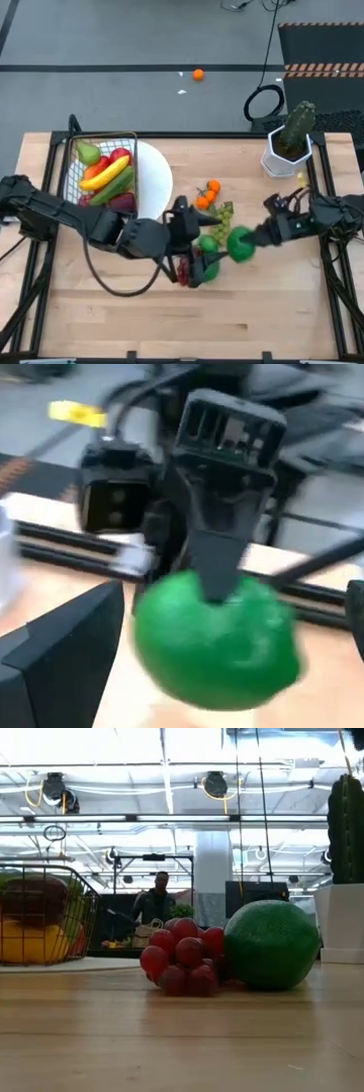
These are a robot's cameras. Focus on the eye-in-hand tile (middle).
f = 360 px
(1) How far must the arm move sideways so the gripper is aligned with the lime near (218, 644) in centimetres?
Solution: Roughly 0.3 cm to the left for the lime near (218, 644).
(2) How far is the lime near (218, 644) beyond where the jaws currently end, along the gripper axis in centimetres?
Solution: The lime near (218, 644): 2.8 cm.
